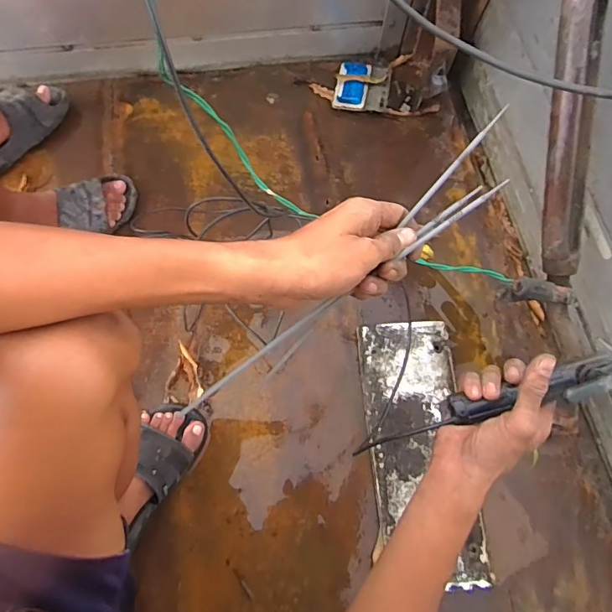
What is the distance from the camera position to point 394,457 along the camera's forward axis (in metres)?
0.71

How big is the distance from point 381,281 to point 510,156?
66.0 centimetres

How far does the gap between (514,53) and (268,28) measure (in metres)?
0.48

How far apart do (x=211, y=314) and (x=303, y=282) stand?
0.52 m

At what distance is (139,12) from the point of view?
2.984 feet

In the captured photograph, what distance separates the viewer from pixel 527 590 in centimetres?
65.0

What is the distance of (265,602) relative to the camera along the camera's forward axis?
2.112 feet

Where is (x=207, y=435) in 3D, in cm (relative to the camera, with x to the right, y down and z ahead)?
(-15.3, 20.1, 72.6)

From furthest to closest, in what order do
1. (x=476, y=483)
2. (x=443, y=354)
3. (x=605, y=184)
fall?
1. (x=443, y=354)
2. (x=605, y=184)
3. (x=476, y=483)

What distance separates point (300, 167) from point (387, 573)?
0.73 meters

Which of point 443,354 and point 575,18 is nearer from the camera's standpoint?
point 575,18

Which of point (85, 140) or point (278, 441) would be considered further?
point (85, 140)

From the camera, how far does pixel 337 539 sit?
2.193ft

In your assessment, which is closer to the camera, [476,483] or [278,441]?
[476,483]

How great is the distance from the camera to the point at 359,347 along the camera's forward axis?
0.78 meters

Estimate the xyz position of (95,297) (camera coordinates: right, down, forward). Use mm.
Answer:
(-130, -5, 287)

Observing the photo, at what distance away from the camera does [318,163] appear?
0.93 meters

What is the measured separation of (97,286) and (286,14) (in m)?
0.87

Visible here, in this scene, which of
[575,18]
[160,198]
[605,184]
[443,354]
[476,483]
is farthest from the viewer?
[160,198]

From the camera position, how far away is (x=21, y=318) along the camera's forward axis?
275mm

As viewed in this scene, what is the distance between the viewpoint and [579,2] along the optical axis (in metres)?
0.53

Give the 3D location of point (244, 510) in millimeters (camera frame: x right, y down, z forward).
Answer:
(-91, 303, 693)

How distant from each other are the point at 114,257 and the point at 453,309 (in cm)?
64.9
